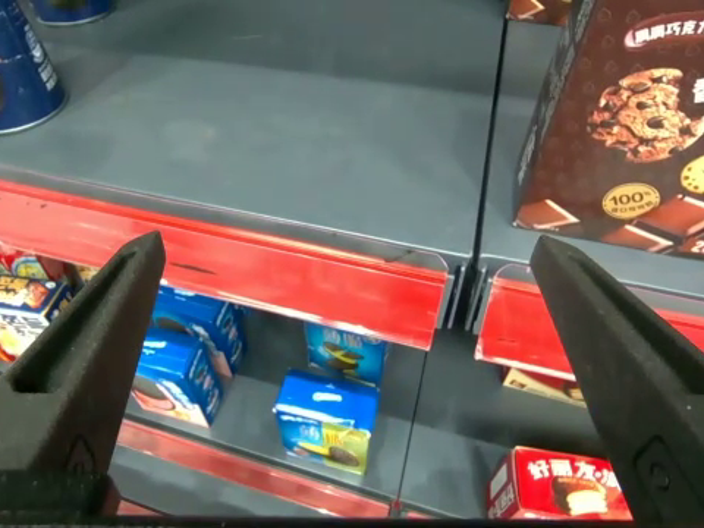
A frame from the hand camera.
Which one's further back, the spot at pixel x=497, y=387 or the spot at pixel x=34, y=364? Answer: the spot at pixel x=497, y=387
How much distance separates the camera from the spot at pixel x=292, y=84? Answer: approximately 12.5 inches
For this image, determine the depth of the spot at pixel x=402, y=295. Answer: approximately 9.0 inches
